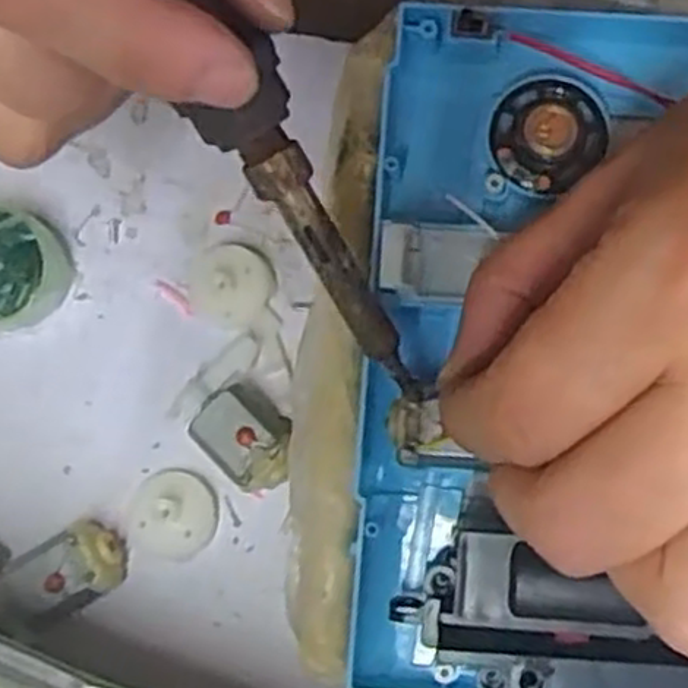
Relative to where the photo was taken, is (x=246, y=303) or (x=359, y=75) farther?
(x=246, y=303)

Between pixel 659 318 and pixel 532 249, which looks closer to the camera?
pixel 659 318

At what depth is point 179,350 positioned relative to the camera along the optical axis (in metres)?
0.279

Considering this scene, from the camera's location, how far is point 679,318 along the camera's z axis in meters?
0.149

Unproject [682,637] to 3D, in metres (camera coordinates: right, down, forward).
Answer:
(0.058, 0.050, 0.162)

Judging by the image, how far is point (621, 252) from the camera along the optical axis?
0.156 meters

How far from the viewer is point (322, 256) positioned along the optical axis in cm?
20.3

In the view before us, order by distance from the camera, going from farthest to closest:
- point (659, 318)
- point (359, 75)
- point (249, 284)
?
point (249, 284) > point (359, 75) > point (659, 318)

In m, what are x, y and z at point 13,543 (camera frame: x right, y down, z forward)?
(-0.089, 0.054, 0.278)

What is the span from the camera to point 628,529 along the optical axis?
6.28 inches

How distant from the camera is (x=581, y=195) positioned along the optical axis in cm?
19.2

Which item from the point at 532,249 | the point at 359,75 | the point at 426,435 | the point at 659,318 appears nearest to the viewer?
the point at 659,318

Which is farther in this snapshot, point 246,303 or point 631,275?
point 246,303

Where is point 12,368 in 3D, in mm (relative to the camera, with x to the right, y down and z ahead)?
(-93, 7, 288)

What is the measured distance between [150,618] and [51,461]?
2.03 inches

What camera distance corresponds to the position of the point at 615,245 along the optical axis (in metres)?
0.157

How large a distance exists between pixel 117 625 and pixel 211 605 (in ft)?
0.082

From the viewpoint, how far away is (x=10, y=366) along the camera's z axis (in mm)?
288

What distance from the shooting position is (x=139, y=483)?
0.277m

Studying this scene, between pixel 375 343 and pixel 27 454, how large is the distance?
0.406 ft

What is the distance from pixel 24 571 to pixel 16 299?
0.071 m

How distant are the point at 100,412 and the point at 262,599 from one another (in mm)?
69
